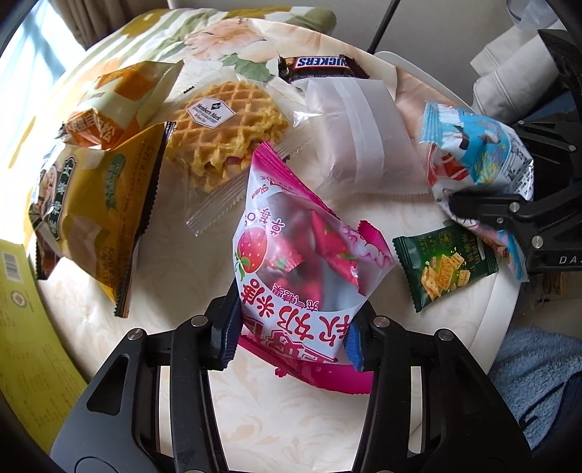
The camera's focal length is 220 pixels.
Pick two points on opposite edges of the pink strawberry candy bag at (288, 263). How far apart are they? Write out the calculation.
Actual size ≈ 6.6 cm
Edge pixels: (232, 253), (380, 281)
Apparent size = sqrt((380 - 232)^2 + (281 - 253)^2) = 151 px
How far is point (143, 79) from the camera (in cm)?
11.4
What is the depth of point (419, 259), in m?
0.128
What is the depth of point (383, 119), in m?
0.122
